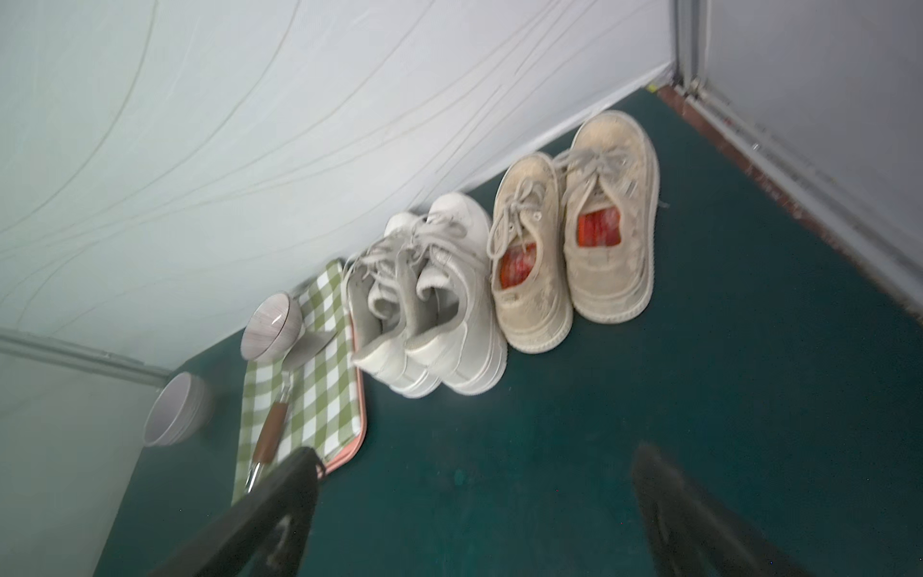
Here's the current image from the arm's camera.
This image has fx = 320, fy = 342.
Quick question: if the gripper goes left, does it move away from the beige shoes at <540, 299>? yes
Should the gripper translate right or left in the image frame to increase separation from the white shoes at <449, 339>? right
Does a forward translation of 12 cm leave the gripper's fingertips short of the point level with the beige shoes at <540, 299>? yes
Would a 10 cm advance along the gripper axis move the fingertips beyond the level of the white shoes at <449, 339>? no
